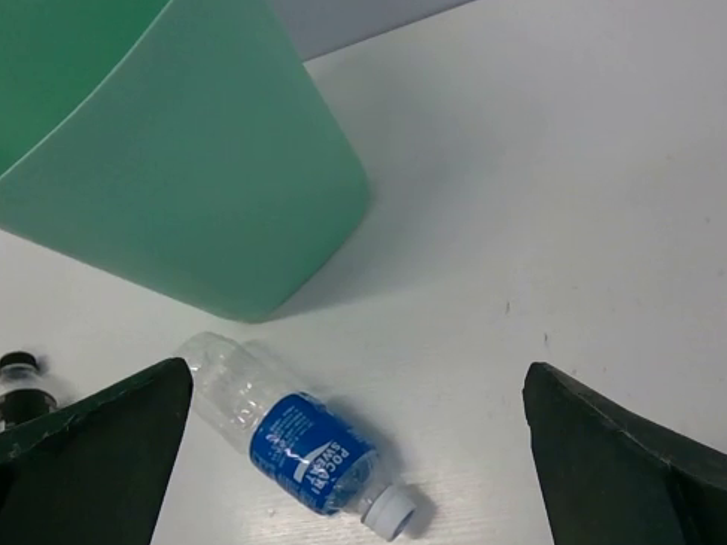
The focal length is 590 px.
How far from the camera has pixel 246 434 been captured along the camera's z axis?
40.9cm

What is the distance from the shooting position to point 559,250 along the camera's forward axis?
42.7cm

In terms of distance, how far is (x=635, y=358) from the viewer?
38.1 cm

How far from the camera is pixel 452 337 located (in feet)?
1.42

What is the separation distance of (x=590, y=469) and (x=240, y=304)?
380mm

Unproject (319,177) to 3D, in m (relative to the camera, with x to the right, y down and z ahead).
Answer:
(-0.031, -0.066, 0.417)

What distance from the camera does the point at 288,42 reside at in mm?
355

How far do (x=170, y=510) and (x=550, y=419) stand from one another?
425 millimetres

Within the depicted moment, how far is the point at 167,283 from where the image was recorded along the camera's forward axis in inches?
15.53

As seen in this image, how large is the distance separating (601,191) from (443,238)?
4.83 inches

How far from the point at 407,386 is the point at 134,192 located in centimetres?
23.1

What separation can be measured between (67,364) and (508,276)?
42.1 cm

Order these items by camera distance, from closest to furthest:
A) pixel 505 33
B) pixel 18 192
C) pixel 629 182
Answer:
pixel 18 192, pixel 629 182, pixel 505 33

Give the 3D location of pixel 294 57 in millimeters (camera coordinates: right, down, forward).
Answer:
(-42, -131, 362)

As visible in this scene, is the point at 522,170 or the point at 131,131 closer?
the point at 131,131

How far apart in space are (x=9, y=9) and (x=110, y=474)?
1.326ft

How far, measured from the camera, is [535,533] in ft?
1.20

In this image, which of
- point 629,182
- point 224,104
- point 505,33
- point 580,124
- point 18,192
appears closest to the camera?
point 18,192

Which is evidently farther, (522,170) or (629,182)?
(522,170)

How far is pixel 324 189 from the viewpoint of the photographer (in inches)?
16.89

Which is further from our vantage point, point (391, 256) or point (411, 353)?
point (391, 256)

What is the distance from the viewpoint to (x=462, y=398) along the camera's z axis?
1.356ft

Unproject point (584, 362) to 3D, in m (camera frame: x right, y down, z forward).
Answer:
(0.151, 0.061, 0.392)
